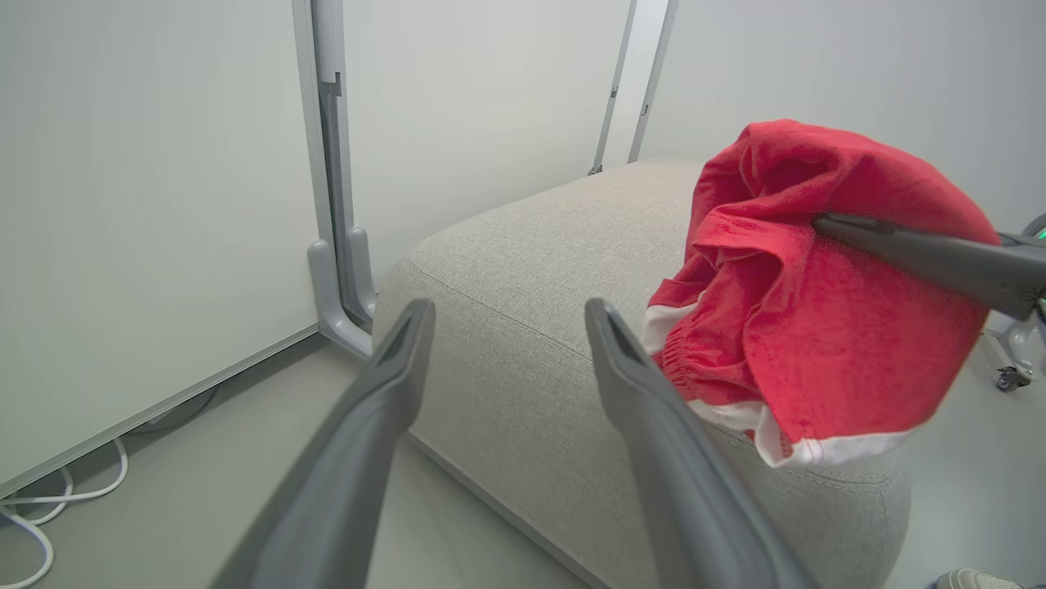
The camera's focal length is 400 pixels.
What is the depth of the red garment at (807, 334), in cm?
15.5
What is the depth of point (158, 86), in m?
0.42
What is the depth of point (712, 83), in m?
1.12
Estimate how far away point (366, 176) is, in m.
0.71
